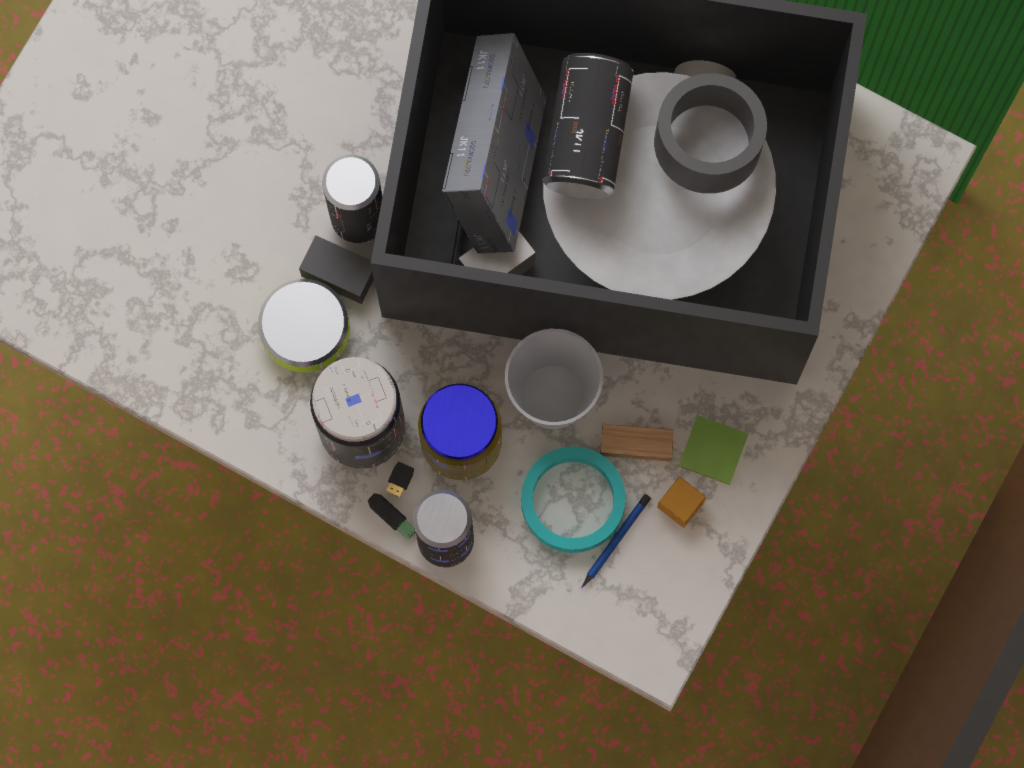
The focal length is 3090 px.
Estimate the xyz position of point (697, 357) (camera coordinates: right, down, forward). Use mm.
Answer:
(173, -25, 2891)

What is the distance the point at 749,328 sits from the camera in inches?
107.79

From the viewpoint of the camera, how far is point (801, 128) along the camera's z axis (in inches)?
117.42

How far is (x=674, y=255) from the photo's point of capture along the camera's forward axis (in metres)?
2.861

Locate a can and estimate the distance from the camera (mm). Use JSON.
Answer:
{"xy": [588, 126], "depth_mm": 2799}

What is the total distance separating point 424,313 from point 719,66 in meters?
0.365

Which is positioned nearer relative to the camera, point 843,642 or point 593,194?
point 593,194

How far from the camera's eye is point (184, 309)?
295.3 cm

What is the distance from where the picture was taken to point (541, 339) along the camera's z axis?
2866mm

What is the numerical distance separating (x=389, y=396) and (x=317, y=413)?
0.067 metres

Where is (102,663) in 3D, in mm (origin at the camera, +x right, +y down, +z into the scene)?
(-476, 325, 3596)

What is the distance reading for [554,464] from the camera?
9.549 feet

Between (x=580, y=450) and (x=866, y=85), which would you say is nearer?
(x=580, y=450)

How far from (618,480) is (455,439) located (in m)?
0.173

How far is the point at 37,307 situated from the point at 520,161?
48.3 cm

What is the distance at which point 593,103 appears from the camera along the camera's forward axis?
280.2 cm

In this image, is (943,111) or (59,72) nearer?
(59,72)

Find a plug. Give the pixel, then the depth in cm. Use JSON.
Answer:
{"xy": [390, 515], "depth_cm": 290.1}

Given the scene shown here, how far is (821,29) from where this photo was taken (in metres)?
2.808
